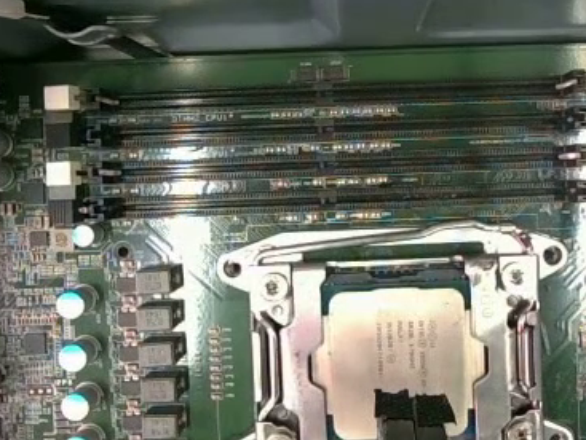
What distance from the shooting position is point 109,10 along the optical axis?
0.528 ft

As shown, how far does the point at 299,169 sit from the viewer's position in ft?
0.614

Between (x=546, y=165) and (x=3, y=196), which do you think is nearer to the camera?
(x=546, y=165)

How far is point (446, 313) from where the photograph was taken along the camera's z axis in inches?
7.02

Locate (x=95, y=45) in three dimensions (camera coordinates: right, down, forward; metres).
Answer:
(-0.055, -0.049, 0.182)

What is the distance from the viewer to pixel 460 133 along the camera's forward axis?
0.593ft

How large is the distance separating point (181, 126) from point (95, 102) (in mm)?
24

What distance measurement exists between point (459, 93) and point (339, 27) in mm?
41

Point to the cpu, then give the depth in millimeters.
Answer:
(384,340), 181 millimeters

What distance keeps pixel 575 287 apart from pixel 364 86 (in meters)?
0.087

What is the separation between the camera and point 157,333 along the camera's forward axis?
195 millimetres

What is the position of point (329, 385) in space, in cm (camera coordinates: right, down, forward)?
(1.1, 4.8, 18.6)

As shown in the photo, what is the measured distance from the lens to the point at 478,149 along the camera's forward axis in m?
0.181

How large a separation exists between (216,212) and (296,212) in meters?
0.024

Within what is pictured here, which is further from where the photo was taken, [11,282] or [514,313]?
[11,282]

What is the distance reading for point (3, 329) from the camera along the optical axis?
7.91 inches

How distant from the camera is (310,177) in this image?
187 millimetres
